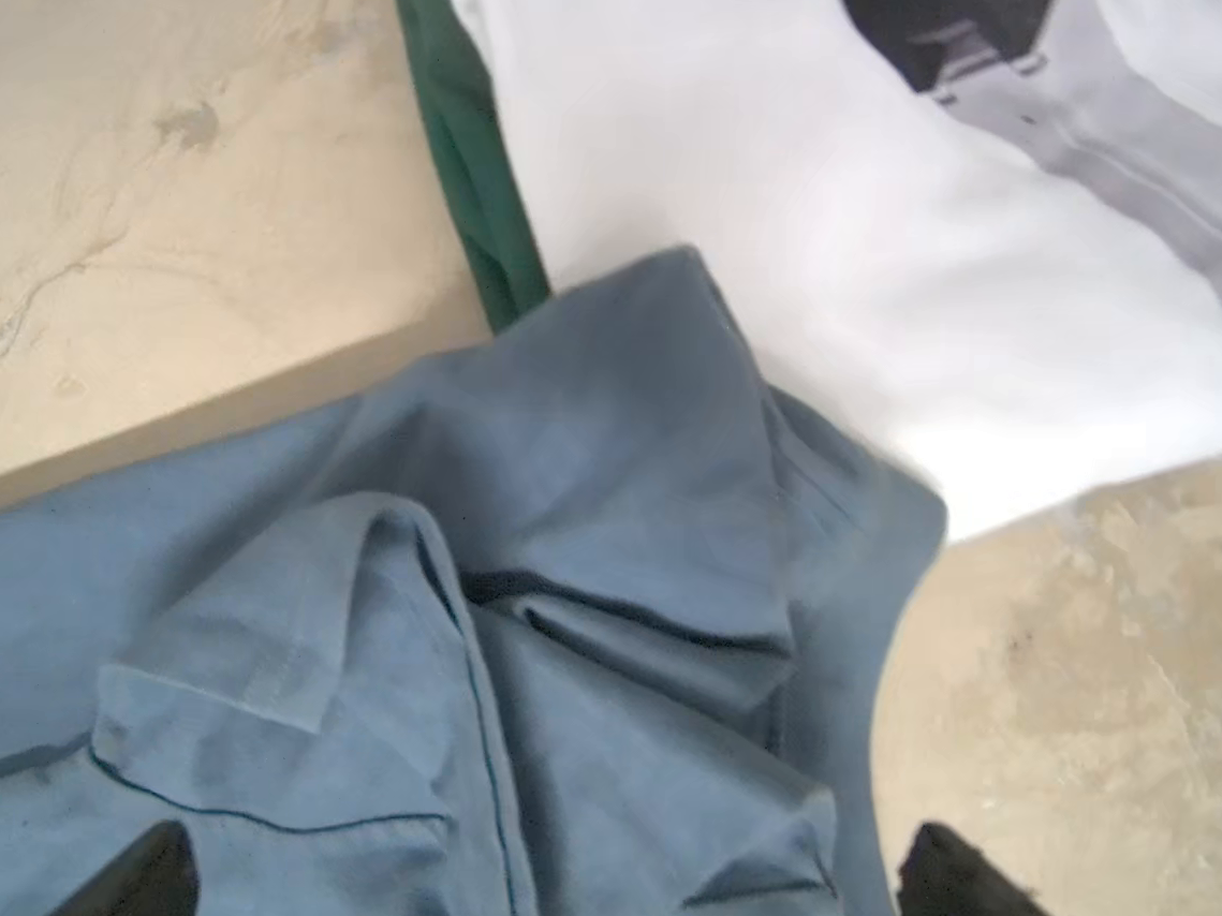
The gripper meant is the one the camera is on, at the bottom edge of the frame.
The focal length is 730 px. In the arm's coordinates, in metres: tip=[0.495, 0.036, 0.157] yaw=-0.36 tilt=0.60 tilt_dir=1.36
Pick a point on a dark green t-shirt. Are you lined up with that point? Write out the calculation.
Dark green t-shirt: pixel (458, 120)
Where the gripper would land if lowered straight down: (575, 747)
Error right in the picture ≈ -0.034 m
Error up in the picture ≈ 0.162 m
Picture right, in the arm's axes = (cos(yaw), sin(yaw)) = (cos(-0.36), sin(-0.36)) = (0.936, -0.352)
Picture up, in the arm's axes = (-sin(yaw), cos(yaw)) = (0.352, 0.936)
Move = error right * picture right + error up * picture up = -0.034 * (0.936, -0.352) + 0.162 * (0.352, 0.936) = (0.025, 0.164) m
Goal = tip + move = (0.495, 0.036) + (0.025, 0.164) = (0.520, 0.200) m
Length of the move = sqrt(0.025^2 + 0.164^2) = 0.166 m
Lined up (within 0.02 m)? 0.166 >= 0.02, so no
